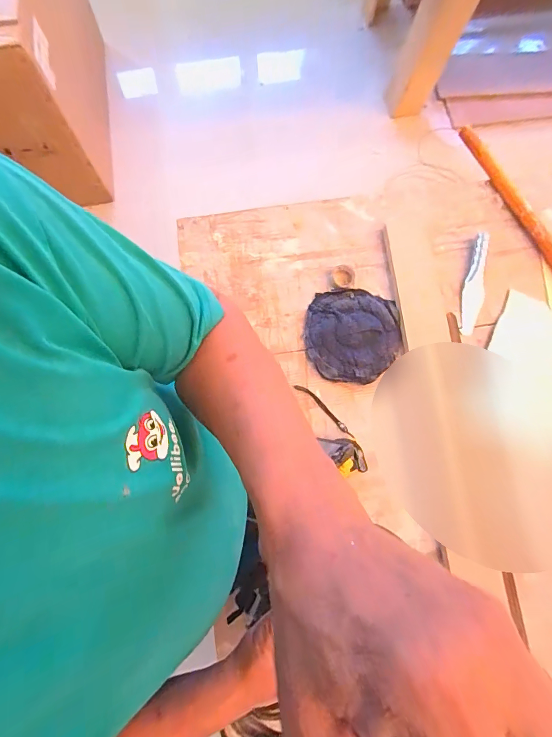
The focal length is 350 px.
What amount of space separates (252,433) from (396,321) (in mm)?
507

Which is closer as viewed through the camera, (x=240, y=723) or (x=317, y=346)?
(x=240, y=723)

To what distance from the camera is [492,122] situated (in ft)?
5.973

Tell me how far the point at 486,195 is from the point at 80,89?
1820 mm

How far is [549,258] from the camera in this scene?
69.5 centimetres

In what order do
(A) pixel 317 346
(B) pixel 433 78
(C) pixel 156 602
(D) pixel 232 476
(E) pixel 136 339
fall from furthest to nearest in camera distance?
(B) pixel 433 78 > (A) pixel 317 346 > (D) pixel 232 476 > (C) pixel 156 602 > (E) pixel 136 339

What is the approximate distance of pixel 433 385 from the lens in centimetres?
63.6

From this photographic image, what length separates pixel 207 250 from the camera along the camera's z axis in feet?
2.122

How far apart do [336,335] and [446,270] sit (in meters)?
0.256

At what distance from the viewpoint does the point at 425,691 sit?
0.343 ft

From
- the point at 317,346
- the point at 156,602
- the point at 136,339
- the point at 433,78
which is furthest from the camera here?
the point at 433,78

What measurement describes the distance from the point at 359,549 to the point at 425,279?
0.617 metres

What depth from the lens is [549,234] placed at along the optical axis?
27.23 inches

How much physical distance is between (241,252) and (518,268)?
0.534 meters

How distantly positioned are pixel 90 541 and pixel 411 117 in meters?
2.197

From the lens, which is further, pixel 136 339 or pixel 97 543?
pixel 136 339

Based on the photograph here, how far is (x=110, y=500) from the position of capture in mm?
181

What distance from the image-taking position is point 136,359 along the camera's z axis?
0.220 metres

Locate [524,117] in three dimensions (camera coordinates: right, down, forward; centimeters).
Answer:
(124.3, -127.2, 179.1)

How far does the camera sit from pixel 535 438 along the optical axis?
62.1 centimetres

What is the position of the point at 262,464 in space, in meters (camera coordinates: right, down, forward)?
(-0.009, 0.054, 0.202)

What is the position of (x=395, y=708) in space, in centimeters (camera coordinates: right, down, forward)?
(3.3, 9.6, 10.6)

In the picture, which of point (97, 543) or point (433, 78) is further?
point (433, 78)
